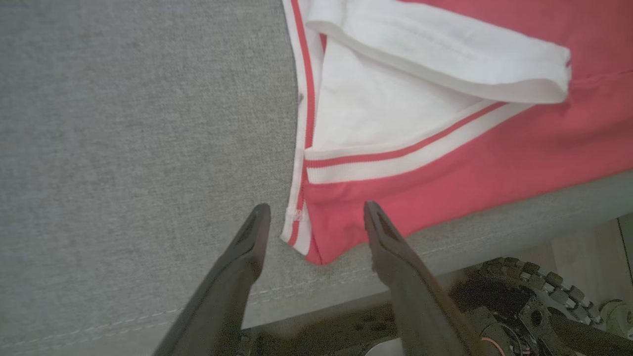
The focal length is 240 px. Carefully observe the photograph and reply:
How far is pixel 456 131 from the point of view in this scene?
130 mm

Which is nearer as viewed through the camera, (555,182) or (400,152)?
(400,152)

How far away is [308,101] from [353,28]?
3.9cm

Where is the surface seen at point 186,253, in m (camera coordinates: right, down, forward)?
(-0.060, 0.030, 0.110)

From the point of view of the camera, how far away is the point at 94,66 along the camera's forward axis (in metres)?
0.101

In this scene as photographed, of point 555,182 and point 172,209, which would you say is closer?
point 172,209

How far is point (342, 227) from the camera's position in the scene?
0.401 ft

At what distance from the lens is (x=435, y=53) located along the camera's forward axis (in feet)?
0.380

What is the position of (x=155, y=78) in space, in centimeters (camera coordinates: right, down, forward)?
(-7.3, -5.0, 10.6)

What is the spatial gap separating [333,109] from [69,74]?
0.387 ft

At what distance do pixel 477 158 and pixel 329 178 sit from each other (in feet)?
0.295

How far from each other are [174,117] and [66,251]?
7.6 cm

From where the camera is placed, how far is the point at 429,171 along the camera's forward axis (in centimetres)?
12.9

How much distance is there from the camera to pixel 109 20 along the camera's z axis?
0.103 metres

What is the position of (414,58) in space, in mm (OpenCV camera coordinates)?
(47, -63, 115)

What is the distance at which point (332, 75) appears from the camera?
11.5 centimetres

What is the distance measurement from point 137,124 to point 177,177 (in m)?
0.029

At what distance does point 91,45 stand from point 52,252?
93 millimetres

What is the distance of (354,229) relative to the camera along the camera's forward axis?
124 mm

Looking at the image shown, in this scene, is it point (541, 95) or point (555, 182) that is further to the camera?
point (555, 182)

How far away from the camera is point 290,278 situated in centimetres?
12.9
